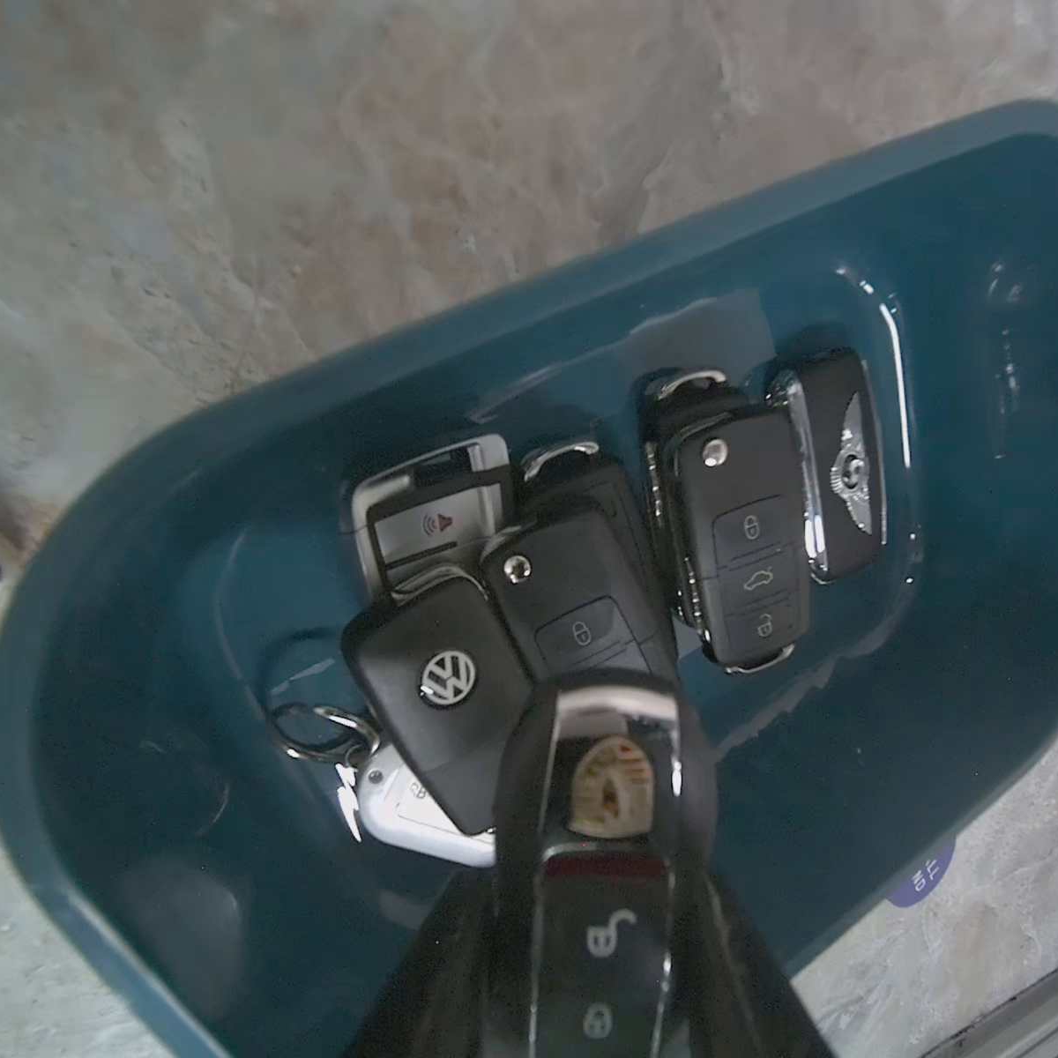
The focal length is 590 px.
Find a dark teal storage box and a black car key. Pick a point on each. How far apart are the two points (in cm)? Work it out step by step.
Dark teal storage box: at (949, 248), depth ≈ 16.4 cm
Black car key: at (821, 387), depth ≈ 16.8 cm
Gap across the image ≈ 4.9 cm
Depth gap = 16.8 - 16.4 = 0.4 cm
Distance = sqrt(gap across the image^2 + depth gap^2) = sqrt(4.9^2 + 0.4^2) = 4.9 cm
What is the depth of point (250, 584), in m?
0.132
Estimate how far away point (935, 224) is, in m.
0.160
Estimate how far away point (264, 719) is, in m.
0.139
